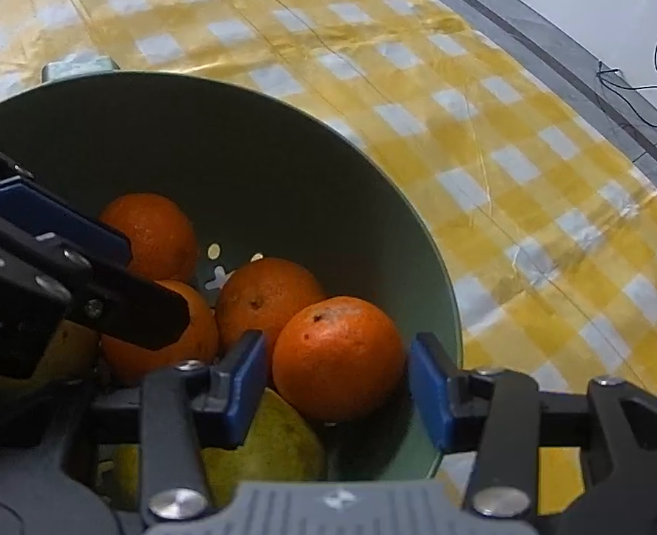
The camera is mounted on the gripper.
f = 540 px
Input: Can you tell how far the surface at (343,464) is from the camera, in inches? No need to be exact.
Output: Approximately 7 in.
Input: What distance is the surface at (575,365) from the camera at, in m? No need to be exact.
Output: Approximately 0.26 m.
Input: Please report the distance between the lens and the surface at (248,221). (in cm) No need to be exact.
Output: Approximately 24 cm.
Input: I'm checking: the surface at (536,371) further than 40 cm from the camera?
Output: No.
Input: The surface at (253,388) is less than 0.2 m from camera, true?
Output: Yes.
